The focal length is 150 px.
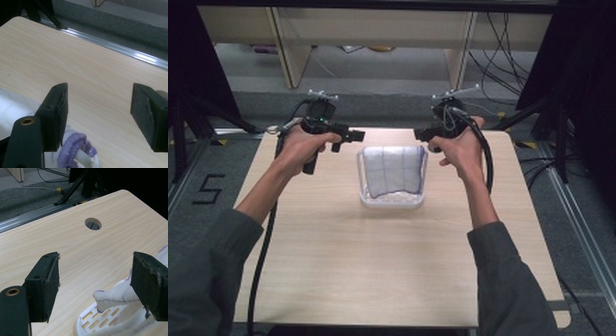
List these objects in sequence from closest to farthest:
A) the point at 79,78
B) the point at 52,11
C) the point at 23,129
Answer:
the point at 23,129 → the point at 79,78 → the point at 52,11

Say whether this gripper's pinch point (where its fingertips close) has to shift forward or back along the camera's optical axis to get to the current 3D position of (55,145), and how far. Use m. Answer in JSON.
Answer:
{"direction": "back", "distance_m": 0.041}

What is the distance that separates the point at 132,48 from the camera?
1.27 metres

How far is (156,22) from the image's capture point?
141.4 centimetres

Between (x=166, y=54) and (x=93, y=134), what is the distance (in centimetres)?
115.6

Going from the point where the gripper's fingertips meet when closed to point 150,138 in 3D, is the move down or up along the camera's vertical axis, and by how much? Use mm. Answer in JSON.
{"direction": "down", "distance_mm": 21}

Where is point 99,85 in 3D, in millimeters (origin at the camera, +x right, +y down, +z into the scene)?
(37, 2, 362)

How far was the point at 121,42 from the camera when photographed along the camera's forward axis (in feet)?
4.33

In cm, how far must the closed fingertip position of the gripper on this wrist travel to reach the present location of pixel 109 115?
22.1

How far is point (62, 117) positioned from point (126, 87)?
297mm

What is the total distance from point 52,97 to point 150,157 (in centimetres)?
26.7

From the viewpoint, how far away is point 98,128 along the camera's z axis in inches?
12.11

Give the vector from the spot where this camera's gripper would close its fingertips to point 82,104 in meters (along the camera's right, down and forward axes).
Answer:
(-0.012, 0.038, 0.228)

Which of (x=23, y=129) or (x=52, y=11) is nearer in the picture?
(x=23, y=129)

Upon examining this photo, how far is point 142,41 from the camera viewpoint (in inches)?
51.27

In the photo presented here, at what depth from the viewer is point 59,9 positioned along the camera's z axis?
1663mm

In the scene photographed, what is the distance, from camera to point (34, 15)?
147.6 centimetres

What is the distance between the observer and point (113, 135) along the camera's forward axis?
0.977ft

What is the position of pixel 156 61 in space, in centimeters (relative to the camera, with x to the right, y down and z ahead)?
(56.0, -17.6, 116.7)

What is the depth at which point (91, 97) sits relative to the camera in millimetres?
347

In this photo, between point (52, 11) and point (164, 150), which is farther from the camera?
point (52, 11)

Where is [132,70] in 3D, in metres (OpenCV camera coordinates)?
(0.121, -0.034, 0.378)

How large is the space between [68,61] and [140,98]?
340 millimetres

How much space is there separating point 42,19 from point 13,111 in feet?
5.34

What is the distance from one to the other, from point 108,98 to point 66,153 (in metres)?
0.25

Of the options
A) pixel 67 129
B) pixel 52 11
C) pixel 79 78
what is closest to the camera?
pixel 67 129
